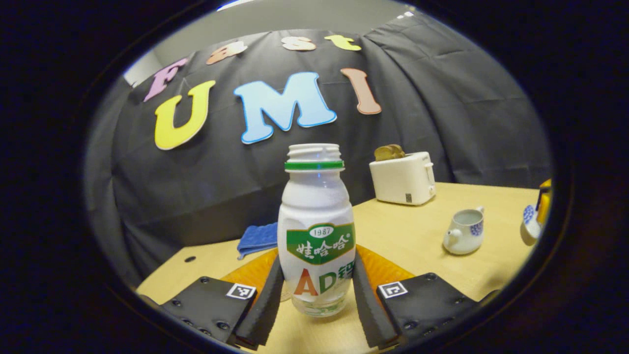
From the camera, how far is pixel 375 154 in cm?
53.7

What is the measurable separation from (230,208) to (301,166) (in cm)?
52.5

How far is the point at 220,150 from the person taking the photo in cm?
47.4

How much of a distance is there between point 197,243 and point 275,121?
66.7cm

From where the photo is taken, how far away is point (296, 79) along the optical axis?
0.503 metres

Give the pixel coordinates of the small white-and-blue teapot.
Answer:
[464, 231]

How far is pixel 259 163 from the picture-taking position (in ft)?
1.662

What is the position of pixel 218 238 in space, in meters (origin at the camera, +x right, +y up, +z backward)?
(-0.388, -0.271, -0.519)

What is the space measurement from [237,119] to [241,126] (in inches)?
1.45

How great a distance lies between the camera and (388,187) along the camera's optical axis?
507 mm

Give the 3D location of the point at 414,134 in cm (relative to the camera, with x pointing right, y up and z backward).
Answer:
(49.0, 25.2, -62.5)

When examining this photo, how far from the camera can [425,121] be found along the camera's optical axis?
2.003 ft

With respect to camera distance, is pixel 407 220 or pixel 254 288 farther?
pixel 407 220

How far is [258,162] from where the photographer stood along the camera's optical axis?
506 millimetres

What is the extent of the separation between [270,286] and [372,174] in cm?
56.4

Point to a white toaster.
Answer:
[403, 179]

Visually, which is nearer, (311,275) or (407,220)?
(311,275)

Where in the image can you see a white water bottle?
[317,216]

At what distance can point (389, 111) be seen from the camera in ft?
2.025
